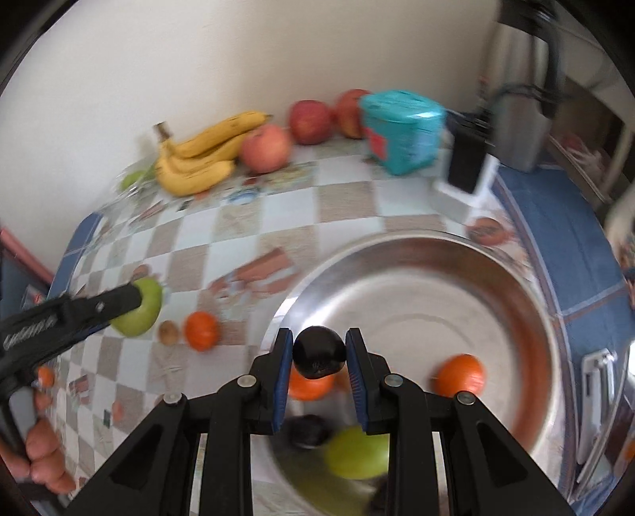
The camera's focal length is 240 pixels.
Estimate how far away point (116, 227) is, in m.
0.39
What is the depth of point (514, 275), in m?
0.15
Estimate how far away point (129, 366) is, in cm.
21.9
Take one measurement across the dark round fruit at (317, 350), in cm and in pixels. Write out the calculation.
Physical size ≈ 2.8 cm
Edges: (310, 326), (326, 376)
Size in the image = √((326 − 310)² + (376 − 326)²) = 52 px
